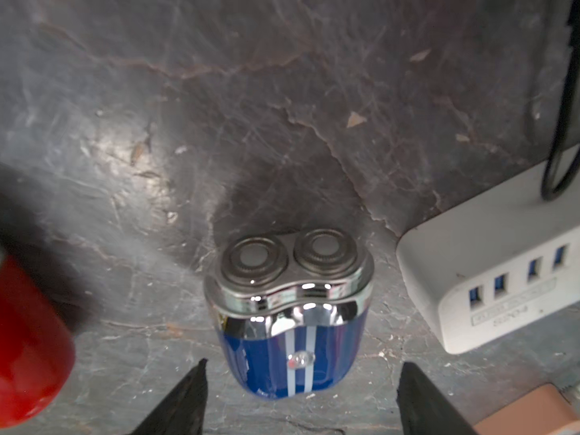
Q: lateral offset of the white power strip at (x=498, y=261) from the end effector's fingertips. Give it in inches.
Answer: 2.6 inches to the right
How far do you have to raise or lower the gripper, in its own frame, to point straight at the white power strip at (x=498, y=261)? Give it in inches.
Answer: 1.5 inches up
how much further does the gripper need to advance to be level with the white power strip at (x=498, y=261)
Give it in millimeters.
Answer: 14 millimeters
